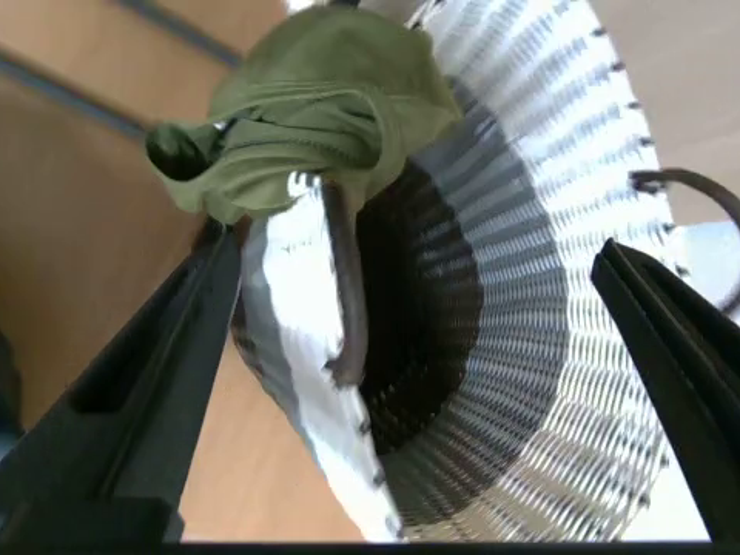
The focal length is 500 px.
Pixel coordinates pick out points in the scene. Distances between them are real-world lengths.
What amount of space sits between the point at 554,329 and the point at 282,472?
439mm

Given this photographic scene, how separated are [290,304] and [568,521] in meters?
0.312

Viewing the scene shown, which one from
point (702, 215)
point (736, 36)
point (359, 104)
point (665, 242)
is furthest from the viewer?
point (702, 215)

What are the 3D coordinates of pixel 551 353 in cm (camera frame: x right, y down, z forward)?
(20.7, 8.8, 56.2)

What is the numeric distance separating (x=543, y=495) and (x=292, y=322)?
29.7cm

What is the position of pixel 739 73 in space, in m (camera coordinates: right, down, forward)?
(0.490, -0.271, 0.640)

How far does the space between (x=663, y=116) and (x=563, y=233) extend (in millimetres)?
392

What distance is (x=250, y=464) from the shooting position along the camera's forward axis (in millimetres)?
713

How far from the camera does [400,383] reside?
77.9 centimetres

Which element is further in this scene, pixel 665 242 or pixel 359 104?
pixel 665 242

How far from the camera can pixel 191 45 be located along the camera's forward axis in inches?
27.41

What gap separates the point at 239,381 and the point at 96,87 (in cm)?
44.1

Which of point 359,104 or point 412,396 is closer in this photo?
point 359,104

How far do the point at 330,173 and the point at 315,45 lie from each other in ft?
0.227

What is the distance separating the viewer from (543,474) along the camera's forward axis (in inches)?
19.22

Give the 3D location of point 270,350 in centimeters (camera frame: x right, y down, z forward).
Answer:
(-9.9, 7.4, 50.3)

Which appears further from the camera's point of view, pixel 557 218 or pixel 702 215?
pixel 702 215

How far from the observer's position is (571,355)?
0.536 metres

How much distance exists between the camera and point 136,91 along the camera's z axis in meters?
0.672

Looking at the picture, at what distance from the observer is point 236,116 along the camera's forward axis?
0.289 m

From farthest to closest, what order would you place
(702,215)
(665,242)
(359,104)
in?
(702,215)
(665,242)
(359,104)

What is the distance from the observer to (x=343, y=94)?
9.91 inches

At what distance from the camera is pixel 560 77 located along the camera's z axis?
1.582ft
